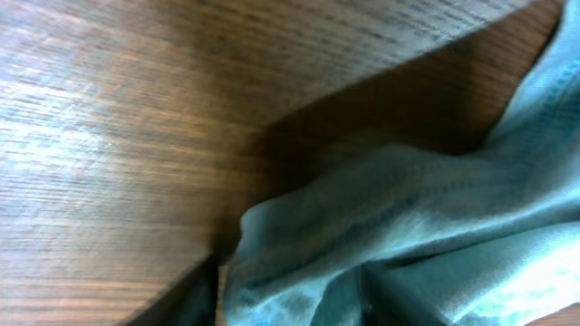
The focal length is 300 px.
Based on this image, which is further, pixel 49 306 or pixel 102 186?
pixel 49 306

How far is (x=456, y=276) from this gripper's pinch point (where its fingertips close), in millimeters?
58

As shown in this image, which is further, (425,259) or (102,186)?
(425,259)

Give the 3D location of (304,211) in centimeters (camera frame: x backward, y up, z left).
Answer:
(-8.7, -1.4, -0.4)

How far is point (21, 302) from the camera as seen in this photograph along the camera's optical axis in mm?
88

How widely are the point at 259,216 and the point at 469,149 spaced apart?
7.3 cm

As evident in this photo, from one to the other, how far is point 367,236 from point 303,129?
0.117ft

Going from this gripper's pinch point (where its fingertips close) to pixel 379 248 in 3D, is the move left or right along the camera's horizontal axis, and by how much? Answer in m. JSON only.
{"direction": "right", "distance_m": 0.027}

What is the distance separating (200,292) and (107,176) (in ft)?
0.120

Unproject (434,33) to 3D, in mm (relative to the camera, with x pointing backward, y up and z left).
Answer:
(-70, 32, -35)

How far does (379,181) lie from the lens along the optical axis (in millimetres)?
86

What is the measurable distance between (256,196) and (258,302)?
3.0cm

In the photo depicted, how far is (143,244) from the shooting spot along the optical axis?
3.43 inches

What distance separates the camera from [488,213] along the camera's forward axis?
0.292 ft

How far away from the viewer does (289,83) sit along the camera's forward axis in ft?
0.224

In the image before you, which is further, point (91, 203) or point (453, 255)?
point (453, 255)

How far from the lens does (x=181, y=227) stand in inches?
3.42

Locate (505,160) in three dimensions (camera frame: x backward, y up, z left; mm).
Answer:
(-92, 1, -68)

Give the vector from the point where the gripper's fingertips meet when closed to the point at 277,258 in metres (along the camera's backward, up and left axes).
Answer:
(0.011, 0.006, 0.003)

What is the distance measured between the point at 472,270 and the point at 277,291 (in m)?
0.067

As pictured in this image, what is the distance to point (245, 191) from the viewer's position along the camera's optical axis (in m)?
0.085

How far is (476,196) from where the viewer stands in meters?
0.088

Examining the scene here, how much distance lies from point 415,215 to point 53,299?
0.114 m

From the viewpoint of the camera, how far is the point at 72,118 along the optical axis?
61 mm
